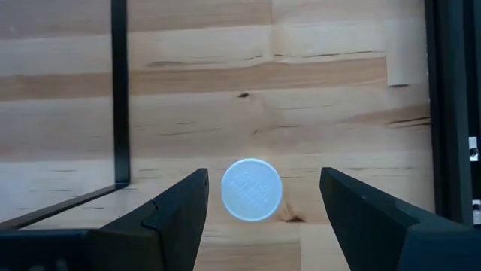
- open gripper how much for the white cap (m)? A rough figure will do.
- About 0.03 metres across.
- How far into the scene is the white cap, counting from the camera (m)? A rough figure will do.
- Roughly 0.10 metres from the viewpoint.
